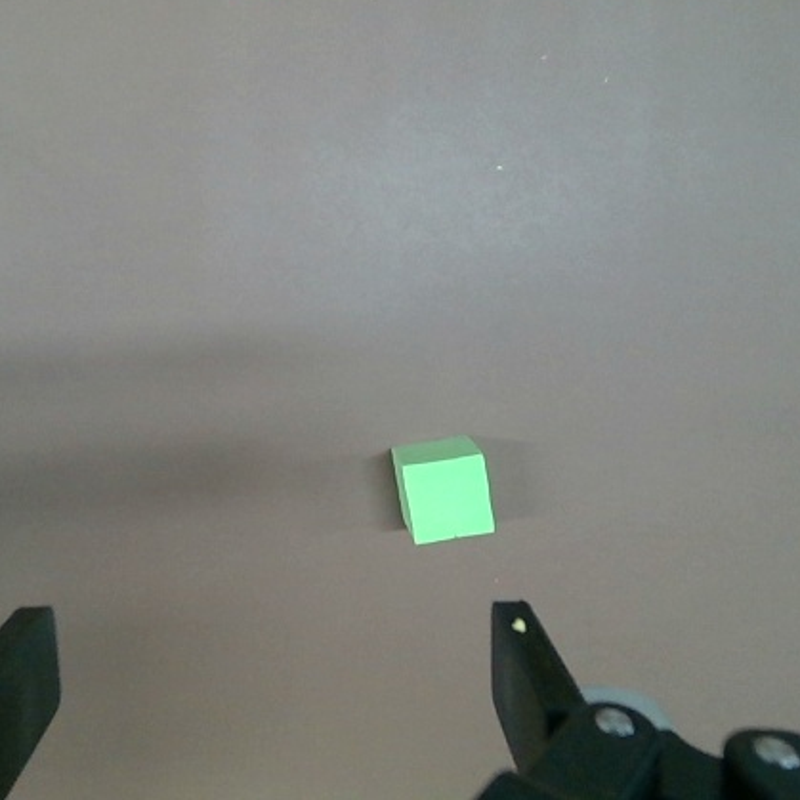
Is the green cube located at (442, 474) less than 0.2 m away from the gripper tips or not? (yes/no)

no

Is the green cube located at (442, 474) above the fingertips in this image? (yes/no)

yes

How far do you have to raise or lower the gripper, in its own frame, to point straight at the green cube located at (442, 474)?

down by 0.075 m

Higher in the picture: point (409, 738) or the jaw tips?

the jaw tips

